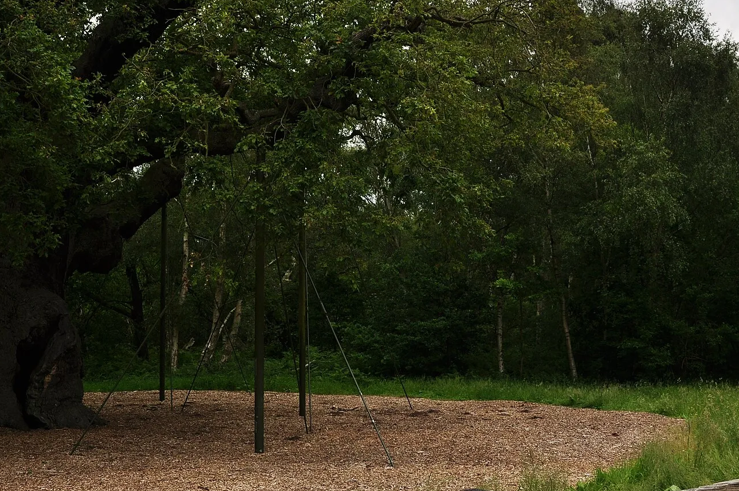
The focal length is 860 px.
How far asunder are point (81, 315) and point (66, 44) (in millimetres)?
23304

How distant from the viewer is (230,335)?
102 feet

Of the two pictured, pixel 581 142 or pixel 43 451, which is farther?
pixel 581 142

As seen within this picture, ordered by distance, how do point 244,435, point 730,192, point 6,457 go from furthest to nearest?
point 730,192
point 244,435
point 6,457

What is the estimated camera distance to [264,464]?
12.0 meters

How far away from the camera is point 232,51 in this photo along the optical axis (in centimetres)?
1265

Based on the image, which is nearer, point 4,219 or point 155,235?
point 4,219

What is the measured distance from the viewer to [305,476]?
1115 centimetres

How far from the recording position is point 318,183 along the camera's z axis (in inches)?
469

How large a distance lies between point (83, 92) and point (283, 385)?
1483cm

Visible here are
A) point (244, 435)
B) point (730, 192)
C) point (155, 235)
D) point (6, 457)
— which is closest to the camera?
point (6, 457)

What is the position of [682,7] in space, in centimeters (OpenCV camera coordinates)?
(1037, -787, 2810)

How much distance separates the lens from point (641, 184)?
24726 millimetres

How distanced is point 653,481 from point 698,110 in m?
21.1

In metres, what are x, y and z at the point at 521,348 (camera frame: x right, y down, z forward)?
(5.54, 3.74, 31.54)

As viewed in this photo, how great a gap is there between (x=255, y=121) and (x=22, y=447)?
6.09m

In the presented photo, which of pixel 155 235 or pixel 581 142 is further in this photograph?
pixel 155 235

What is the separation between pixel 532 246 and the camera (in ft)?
95.8

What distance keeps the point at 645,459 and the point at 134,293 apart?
89.3 ft

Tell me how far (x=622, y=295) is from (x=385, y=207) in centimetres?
1048

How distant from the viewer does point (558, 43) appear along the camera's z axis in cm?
1750

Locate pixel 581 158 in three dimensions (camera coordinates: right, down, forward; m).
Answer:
(6.37, -2.63, 25.78)

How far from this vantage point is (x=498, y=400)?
20591mm
